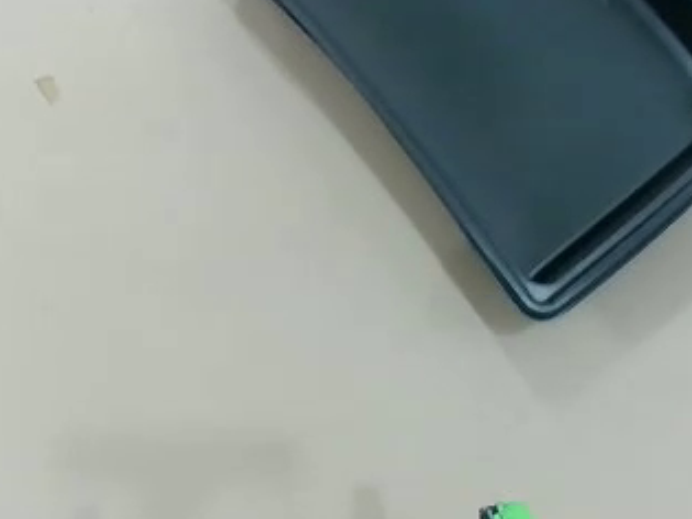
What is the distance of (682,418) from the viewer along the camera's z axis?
0.271 meters

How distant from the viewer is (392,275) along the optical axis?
27.7 cm

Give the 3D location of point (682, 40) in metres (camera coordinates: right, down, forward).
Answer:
(0.135, -0.088, 0.292)

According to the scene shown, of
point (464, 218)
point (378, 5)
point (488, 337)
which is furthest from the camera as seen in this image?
point (378, 5)

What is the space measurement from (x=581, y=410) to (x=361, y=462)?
0.080 meters

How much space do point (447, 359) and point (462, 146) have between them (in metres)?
0.077

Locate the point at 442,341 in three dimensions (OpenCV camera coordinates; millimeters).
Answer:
(34, 28, 273)

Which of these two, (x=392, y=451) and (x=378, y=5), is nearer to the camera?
(x=392, y=451)

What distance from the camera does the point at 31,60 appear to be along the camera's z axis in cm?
28.9

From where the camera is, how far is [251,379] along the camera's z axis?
26.9cm

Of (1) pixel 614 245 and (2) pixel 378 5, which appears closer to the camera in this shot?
(1) pixel 614 245

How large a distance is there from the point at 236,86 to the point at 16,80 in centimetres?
8.8

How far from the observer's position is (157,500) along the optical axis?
0.260 meters

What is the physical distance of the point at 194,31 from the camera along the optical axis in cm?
29.3

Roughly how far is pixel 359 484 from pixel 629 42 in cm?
19.8

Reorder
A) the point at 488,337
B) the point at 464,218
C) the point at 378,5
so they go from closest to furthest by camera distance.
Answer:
the point at 464,218 < the point at 488,337 < the point at 378,5

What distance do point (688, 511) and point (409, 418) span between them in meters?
0.112

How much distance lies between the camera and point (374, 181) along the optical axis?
0.929ft

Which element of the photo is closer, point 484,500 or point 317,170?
point 484,500

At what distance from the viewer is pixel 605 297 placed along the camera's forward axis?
0.278 metres

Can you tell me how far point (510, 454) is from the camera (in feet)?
0.875

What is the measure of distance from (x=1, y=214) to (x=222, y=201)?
8.5 cm

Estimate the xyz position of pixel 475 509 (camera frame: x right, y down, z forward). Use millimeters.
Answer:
(46, 85, 263)
